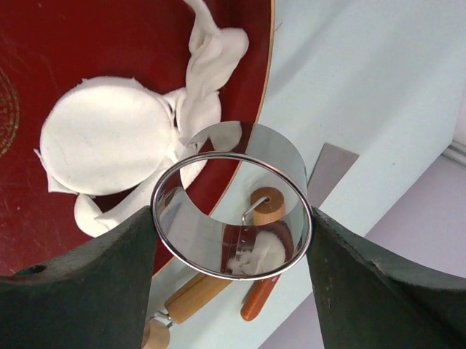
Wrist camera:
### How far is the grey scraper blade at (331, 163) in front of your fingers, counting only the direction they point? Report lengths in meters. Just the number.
0.138

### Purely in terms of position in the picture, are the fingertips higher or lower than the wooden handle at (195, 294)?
higher

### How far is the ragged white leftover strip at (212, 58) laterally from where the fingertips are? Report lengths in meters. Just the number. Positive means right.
-0.010

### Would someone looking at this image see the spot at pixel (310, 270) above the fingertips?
no

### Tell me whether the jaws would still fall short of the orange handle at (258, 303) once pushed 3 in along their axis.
no

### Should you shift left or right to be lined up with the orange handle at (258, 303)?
right

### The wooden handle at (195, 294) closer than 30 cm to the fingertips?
yes

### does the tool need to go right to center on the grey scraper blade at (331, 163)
yes

